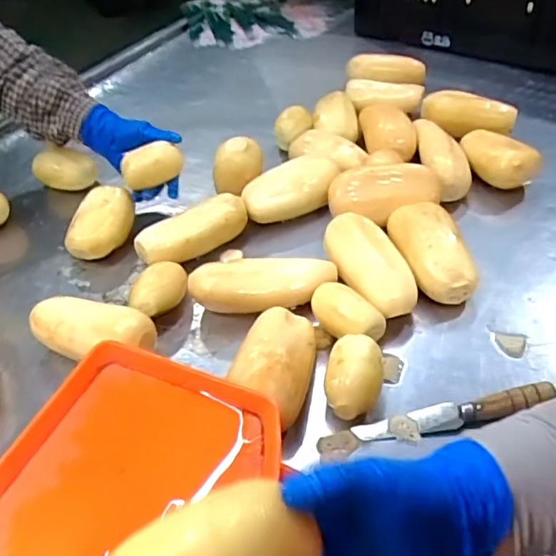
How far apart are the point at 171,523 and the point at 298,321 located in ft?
1.257

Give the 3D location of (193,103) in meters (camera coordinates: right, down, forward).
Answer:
(-0.173, -0.359, 1.141)

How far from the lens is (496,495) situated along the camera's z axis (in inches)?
12.00

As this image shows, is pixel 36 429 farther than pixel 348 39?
No

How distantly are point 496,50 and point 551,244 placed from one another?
0.546 m

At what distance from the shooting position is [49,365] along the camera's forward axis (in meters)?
0.666

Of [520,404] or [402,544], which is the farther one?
[520,404]

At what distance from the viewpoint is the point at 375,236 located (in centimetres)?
71.2

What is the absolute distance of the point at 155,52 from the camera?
1.287 meters

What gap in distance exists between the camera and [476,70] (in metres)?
1.118

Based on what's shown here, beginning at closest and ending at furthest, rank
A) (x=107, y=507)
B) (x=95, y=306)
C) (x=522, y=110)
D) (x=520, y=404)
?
1. (x=107, y=507)
2. (x=520, y=404)
3. (x=95, y=306)
4. (x=522, y=110)

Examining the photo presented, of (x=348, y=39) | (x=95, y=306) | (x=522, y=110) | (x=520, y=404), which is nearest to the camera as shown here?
(x=520, y=404)

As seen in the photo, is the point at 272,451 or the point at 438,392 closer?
the point at 272,451

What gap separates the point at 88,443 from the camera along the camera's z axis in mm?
459

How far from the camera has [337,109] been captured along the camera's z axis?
95.1 centimetres

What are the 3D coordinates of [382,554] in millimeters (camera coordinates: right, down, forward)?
(56, 149, 301)

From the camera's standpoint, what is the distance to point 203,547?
241mm

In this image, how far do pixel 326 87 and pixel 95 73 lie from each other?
508 mm

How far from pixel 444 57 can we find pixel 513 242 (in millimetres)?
582

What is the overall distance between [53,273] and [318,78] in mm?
770

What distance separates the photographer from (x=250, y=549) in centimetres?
24.8

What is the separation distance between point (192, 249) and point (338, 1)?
0.964 m

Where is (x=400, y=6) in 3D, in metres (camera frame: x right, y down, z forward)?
(0.252, -0.560, 1.146)
